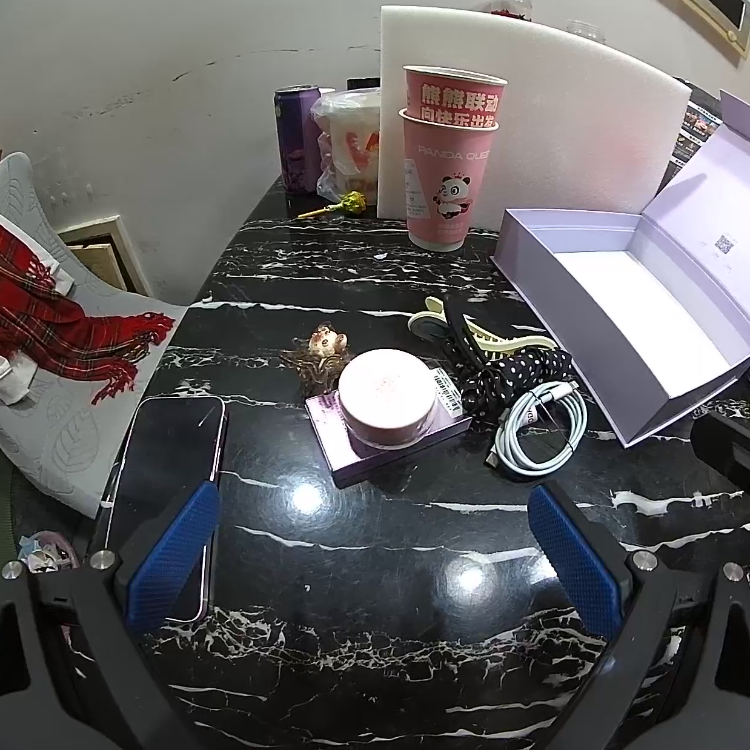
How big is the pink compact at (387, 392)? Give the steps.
Physical size ≈ 5.3 cm
Edges: (387, 349), (387, 448)
Size in pixels = 448 - 349 = 99 px
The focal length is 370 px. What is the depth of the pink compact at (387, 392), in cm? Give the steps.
Depth = focal length · physical size / size in pixels = 370 · 5.3 / 99 = 19.8 cm
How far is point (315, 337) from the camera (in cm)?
22.3
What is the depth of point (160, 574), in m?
0.069
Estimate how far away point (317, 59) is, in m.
0.418
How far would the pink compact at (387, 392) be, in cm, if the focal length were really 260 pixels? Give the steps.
Depth = focal length · physical size / size in pixels = 260 · 5.3 / 99 = 13.9 cm
